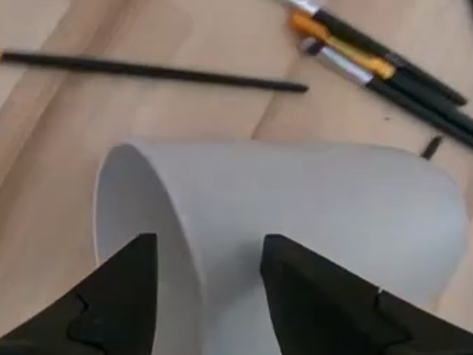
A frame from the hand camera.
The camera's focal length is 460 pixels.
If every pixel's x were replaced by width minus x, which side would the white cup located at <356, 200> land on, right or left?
left

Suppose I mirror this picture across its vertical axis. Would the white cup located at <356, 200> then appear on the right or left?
left

